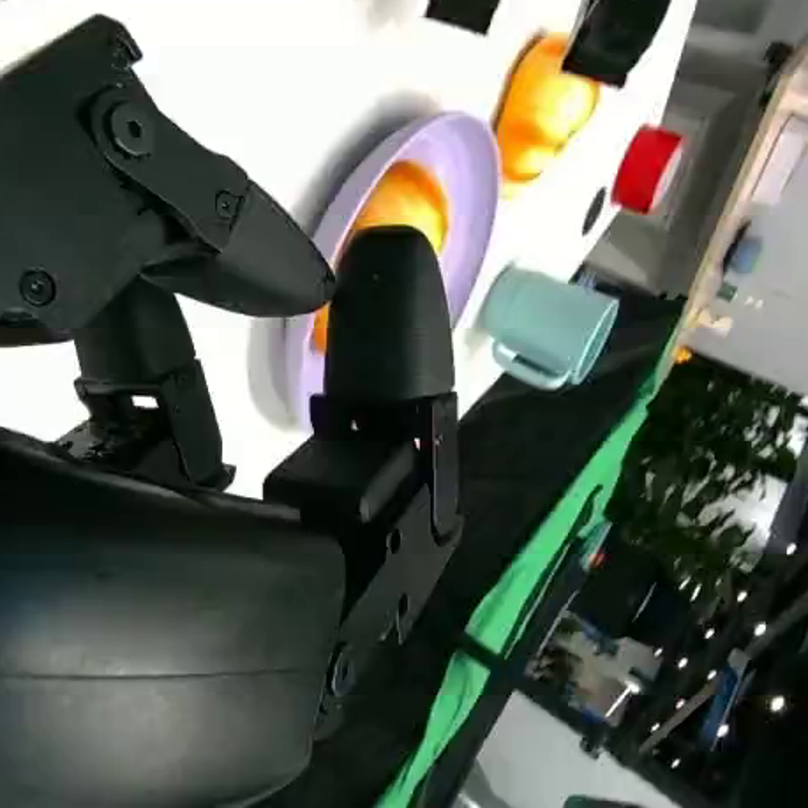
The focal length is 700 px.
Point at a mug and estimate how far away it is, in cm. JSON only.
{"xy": [549, 321], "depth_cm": 56.7}
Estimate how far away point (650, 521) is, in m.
3.852
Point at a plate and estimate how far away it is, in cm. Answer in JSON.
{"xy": [471, 157], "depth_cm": 39.7}
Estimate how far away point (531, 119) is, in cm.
42.6
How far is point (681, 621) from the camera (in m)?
2.983
